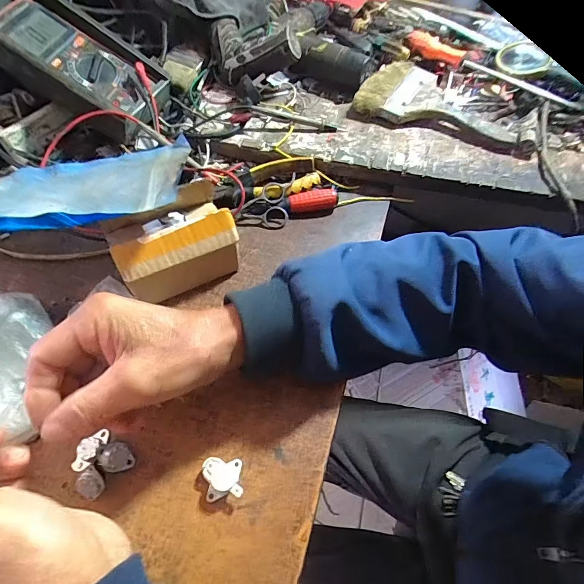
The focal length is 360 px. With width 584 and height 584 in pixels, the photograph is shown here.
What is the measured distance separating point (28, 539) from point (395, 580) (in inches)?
18.97

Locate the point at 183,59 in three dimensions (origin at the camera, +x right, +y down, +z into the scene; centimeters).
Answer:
(-17.4, -37.4, 57.8)

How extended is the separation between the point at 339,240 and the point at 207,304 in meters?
0.167

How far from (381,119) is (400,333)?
0.338 meters

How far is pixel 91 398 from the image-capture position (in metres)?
0.209

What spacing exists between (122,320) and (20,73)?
415 millimetres

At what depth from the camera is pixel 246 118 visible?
0.475 metres

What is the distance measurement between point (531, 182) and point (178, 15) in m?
0.581

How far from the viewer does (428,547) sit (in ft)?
1.553

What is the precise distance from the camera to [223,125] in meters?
0.493

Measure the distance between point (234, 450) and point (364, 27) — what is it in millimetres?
770

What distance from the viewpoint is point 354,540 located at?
55.2 centimetres

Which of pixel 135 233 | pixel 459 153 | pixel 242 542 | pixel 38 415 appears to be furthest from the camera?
pixel 459 153

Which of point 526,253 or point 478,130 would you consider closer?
point 526,253

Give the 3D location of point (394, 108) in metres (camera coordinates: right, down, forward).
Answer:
(0.138, -0.247, 0.483)

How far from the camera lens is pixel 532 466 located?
438 millimetres

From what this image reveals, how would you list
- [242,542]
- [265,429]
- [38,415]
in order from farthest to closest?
[265,429] → [242,542] → [38,415]

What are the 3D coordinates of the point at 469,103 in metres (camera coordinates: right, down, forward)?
(0.254, -0.270, 0.514)

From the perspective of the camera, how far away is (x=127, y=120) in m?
0.438

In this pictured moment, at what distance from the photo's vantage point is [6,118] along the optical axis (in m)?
0.463

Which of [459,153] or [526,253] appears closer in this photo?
[526,253]

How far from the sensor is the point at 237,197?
1.403 feet

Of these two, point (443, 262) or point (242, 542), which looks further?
point (443, 262)
